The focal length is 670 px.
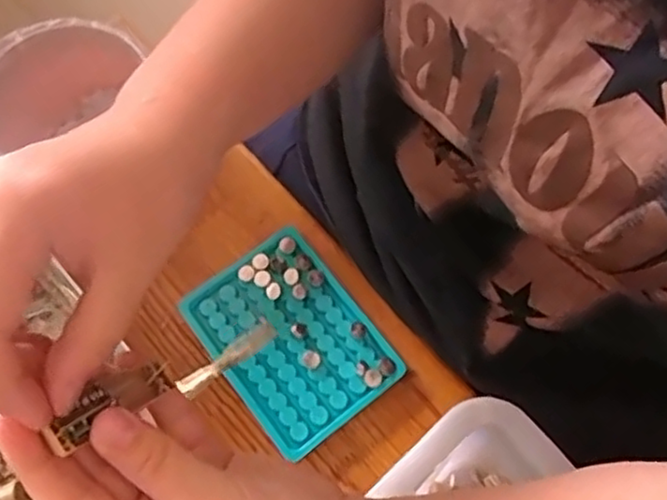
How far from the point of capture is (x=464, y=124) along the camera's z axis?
31.1 cm

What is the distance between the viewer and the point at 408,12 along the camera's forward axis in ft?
0.983

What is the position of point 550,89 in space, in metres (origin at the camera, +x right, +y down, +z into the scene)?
(0.083, -0.062, 0.252)

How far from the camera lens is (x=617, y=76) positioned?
0.239m

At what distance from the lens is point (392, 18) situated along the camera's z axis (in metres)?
0.323

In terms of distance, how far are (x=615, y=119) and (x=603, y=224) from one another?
46 mm

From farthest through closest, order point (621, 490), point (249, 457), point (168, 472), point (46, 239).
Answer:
1. point (249, 457)
2. point (621, 490)
3. point (168, 472)
4. point (46, 239)

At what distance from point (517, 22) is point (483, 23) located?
0.057ft

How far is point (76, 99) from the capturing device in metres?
0.502

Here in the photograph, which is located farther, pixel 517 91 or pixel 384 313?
pixel 384 313

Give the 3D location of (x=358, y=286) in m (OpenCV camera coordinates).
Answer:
(0.018, 0.026, 0.477)

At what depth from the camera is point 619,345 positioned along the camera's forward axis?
0.369 m

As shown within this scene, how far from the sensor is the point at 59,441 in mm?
240

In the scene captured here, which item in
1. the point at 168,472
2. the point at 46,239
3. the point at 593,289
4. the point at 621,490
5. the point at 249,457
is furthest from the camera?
the point at 249,457

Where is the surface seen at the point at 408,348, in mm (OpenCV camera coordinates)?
(52, 68, 461)

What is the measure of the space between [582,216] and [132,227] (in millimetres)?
179

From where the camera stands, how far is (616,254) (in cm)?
27.5

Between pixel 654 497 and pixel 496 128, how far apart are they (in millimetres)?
174

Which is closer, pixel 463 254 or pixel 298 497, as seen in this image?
pixel 298 497

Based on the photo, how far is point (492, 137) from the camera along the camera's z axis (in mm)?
297

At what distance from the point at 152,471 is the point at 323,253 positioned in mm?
261

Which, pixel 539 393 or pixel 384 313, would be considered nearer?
pixel 539 393

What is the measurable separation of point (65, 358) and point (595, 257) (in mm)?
216
